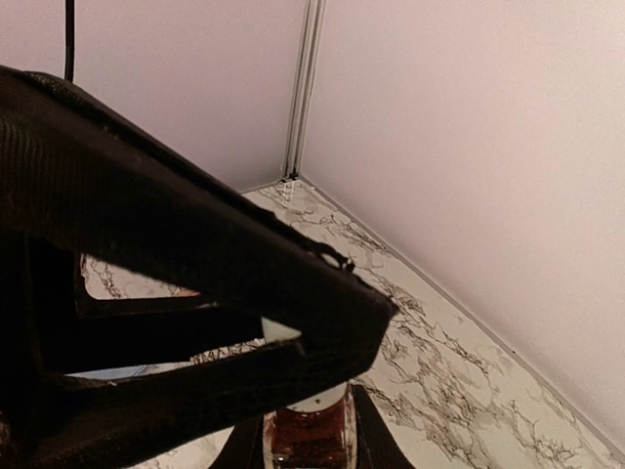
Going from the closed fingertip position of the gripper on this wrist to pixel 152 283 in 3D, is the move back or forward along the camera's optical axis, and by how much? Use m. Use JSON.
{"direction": "forward", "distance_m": 0.395}

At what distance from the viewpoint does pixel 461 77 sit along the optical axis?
17.58 inches

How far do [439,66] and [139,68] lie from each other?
0.511 m

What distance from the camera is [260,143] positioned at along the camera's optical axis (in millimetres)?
761

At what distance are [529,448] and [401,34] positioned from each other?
2.251ft

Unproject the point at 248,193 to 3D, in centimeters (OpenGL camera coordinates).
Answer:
(-11.8, 8.2, -71.7)

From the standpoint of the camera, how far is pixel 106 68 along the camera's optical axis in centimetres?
46.0

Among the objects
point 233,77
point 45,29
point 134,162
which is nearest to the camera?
point 134,162

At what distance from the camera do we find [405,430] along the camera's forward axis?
35.7 centimetres

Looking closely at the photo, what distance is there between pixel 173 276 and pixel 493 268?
0.565m

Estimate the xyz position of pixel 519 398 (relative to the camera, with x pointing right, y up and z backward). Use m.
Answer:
(0.327, -0.252, -0.396)

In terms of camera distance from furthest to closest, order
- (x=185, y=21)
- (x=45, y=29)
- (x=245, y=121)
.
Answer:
1. (x=245, y=121)
2. (x=185, y=21)
3. (x=45, y=29)

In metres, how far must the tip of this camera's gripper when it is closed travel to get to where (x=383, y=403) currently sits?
0.352

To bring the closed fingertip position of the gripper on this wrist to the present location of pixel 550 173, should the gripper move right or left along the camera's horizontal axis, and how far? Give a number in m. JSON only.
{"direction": "right", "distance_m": 0.345}

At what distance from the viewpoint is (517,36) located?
0.353 metres

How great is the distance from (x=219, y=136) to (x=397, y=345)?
1.754 feet

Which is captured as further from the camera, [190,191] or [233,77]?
[233,77]

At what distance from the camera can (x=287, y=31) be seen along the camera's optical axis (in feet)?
2.073

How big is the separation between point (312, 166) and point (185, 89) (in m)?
0.349

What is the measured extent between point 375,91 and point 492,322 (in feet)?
1.550

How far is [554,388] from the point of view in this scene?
40.9cm

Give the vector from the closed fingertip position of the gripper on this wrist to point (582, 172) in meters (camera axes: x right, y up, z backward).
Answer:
(0.374, 0.132, -0.246)

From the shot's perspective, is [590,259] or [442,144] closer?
[590,259]

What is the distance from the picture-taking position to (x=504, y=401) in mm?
393

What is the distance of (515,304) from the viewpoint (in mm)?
472

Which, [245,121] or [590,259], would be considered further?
[245,121]

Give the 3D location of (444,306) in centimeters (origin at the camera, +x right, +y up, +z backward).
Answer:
(24.2, -12.7, -53.5)
